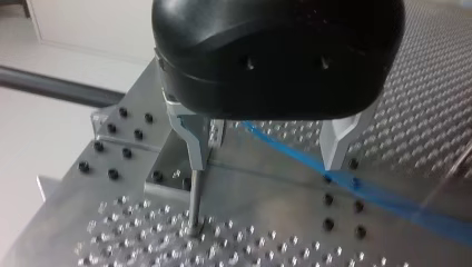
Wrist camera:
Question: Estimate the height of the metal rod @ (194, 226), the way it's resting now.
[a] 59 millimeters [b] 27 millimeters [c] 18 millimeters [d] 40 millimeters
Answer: [a] 59 millimeters

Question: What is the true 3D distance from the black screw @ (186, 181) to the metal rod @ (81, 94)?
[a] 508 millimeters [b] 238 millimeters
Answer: [b] 238 millimeters

